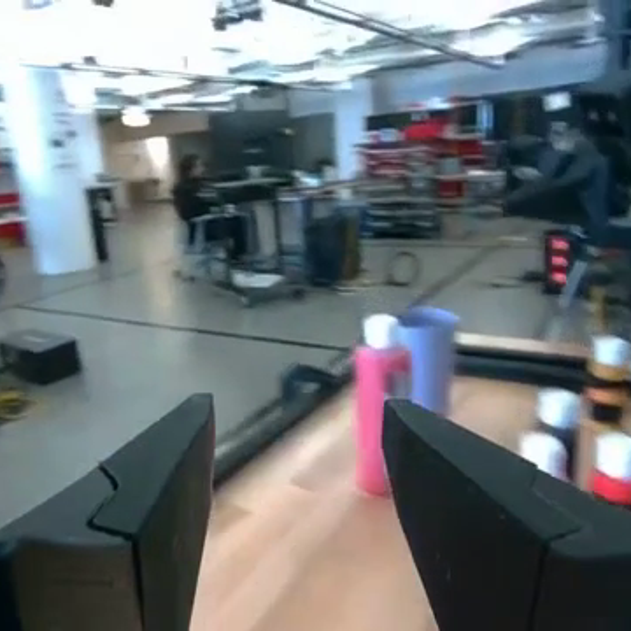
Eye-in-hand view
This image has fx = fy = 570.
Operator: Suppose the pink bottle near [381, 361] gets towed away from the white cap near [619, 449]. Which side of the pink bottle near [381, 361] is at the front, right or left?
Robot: left
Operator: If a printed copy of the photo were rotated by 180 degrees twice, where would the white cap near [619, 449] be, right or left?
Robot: right
